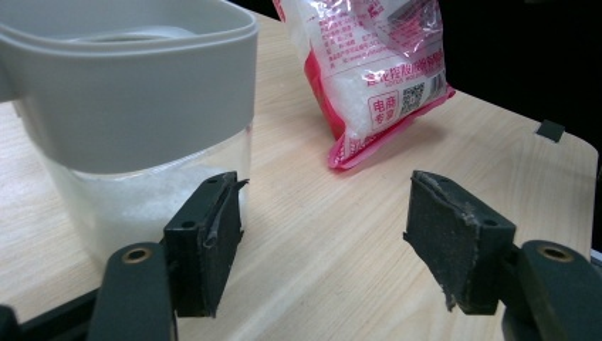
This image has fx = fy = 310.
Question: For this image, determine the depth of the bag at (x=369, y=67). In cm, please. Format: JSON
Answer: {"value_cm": 22.8}

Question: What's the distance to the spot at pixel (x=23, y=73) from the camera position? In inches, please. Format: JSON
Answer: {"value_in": 2.9}

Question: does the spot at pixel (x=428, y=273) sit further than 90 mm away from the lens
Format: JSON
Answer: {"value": true}

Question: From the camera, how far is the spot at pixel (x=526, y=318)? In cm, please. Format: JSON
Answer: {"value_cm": 6.2}

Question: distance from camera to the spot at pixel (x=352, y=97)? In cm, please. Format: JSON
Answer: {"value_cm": 22.4}

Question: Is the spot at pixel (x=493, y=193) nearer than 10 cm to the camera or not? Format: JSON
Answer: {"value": false}

